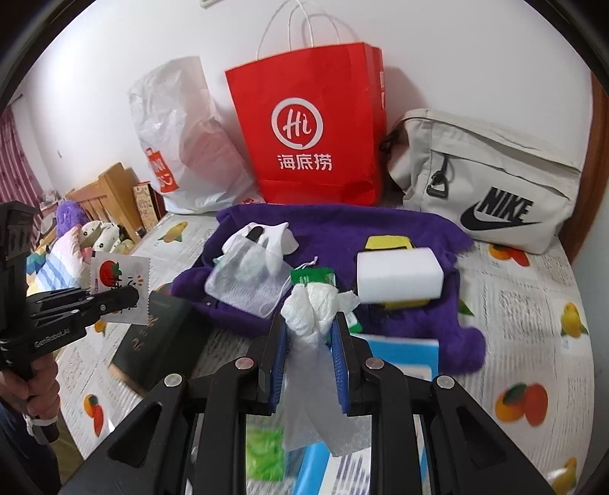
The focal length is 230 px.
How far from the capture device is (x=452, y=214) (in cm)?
28.8

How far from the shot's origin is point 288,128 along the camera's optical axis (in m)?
0.318

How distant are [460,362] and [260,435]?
0.195 metres

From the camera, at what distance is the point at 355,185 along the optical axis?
1.137ft

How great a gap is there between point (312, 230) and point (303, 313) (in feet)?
0.860

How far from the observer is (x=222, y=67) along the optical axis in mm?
359

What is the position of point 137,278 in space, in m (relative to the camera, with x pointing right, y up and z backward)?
(-0.157, -0.018, -0.171)

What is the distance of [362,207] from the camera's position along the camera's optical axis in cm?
33.3

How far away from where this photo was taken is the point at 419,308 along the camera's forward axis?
22.7cm

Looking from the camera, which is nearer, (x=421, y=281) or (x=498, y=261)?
(x=421, y=281)

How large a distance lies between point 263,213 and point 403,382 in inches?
13.54

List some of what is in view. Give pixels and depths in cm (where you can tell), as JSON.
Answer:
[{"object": "thin sachet", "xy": [117, 280], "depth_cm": 15.4}, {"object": "purple towel", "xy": [380, 228], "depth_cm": 33.0}, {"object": "crumpled white tissue", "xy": [310, 316], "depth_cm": 10.8}, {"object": "striped pink curtain", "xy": [15, 160]}]

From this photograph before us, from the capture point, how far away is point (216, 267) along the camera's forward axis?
0.298 m

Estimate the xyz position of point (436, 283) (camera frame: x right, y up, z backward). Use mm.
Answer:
(114, -22, -190)

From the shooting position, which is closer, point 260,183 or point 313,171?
point 313,171

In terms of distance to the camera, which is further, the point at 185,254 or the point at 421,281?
the point at 185,254

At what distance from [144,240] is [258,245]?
1.148 ft

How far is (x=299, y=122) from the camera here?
0.304m
